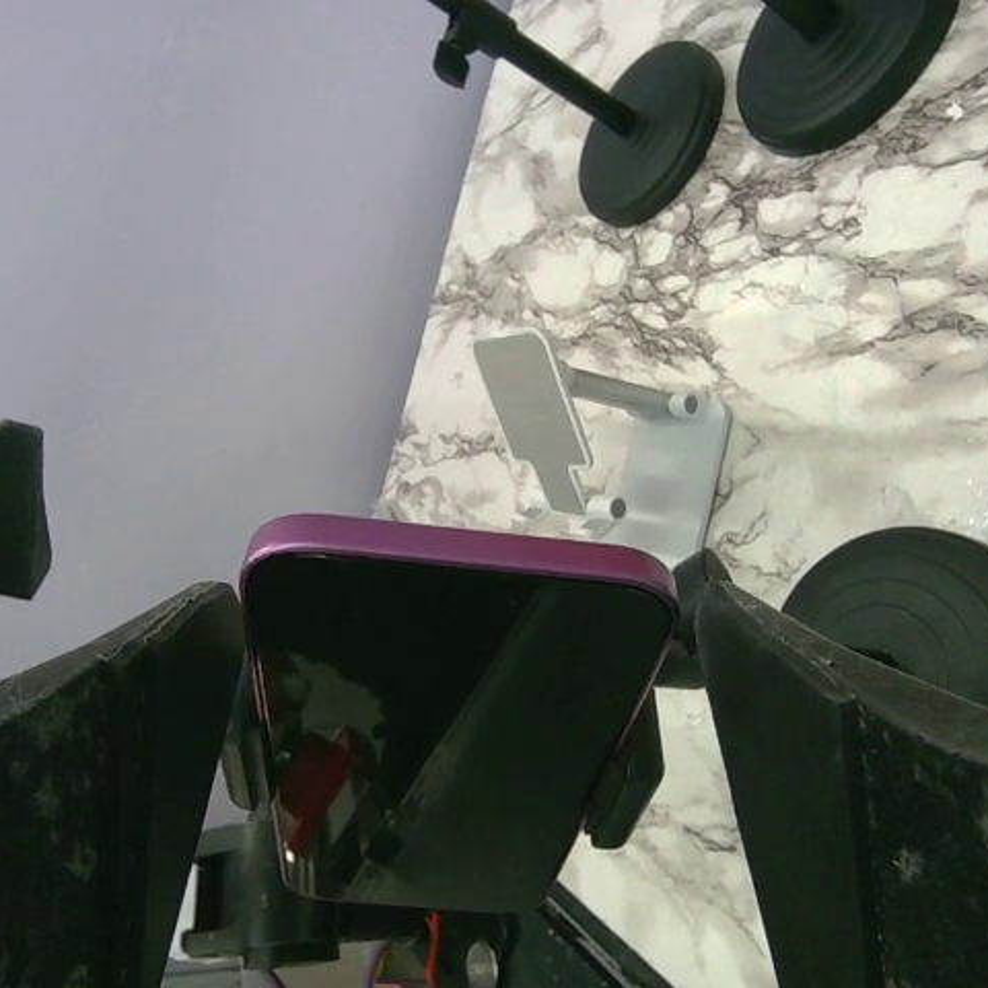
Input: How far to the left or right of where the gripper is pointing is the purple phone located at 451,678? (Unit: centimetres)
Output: 0.2 cm left
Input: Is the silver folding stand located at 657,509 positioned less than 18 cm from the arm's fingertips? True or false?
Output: false
